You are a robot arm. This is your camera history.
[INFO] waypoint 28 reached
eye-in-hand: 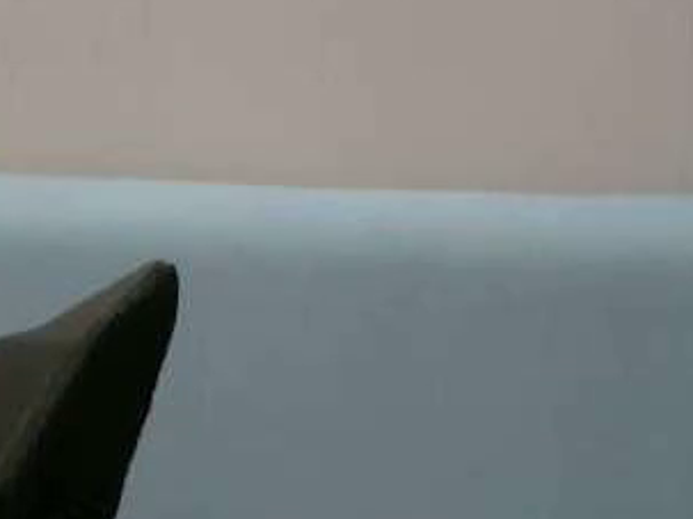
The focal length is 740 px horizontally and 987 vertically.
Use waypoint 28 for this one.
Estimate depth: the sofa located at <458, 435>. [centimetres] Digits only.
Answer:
67.8
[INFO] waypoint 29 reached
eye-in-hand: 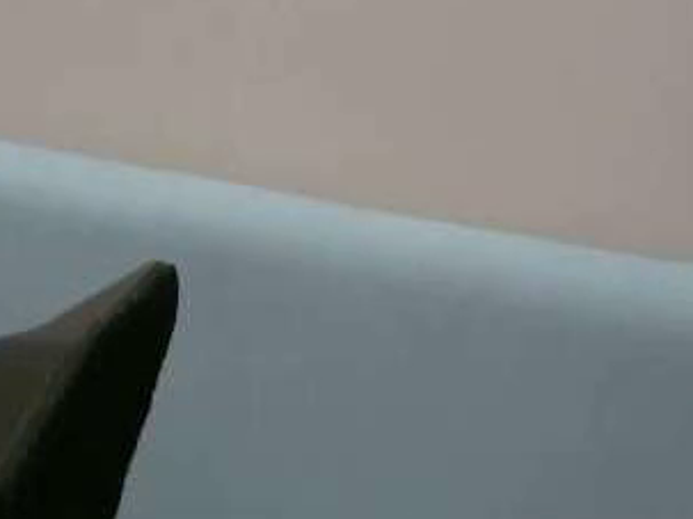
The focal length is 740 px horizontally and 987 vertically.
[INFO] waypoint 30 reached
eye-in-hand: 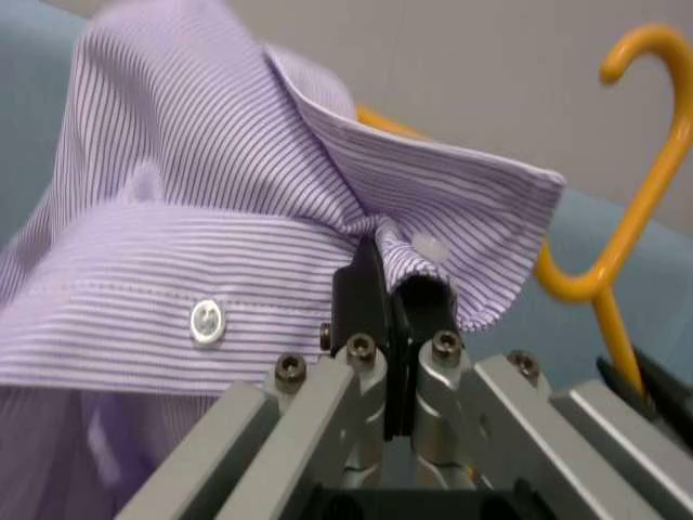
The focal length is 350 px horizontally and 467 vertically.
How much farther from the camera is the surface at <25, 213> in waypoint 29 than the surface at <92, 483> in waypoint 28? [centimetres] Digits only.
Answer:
76.3
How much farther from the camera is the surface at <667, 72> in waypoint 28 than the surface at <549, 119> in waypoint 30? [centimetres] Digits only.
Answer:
11.9
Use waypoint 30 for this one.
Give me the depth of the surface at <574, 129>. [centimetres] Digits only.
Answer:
58.0
